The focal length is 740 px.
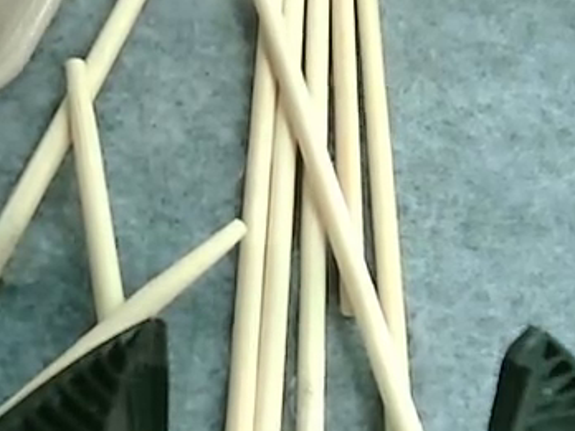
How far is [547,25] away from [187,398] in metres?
0.157

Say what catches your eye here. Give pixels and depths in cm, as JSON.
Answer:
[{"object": "loose chopsticks", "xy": [318, 124], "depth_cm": 19.2}]

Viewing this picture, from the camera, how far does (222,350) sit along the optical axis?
0.552 feet

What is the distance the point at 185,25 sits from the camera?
7.67 inches

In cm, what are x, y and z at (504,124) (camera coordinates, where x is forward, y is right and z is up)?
(21.2, 6.0, 2.5)

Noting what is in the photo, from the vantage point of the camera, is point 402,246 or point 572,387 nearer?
point 572,387

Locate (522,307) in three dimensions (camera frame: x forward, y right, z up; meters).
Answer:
(0.192, 0.058, -0.023)

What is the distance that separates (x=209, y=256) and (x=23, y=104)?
5.9cm

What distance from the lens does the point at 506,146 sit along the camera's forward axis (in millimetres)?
209

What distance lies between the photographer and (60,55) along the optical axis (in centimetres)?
18.3

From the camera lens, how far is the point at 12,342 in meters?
0.157

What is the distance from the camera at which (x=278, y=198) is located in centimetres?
18.3

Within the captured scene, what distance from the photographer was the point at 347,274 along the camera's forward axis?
18.0cm

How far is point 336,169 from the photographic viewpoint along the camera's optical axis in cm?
19.8

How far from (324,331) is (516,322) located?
0.049 metres

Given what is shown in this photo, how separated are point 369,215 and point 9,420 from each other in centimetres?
12.0

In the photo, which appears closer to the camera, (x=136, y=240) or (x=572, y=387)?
(x=572, y=387)
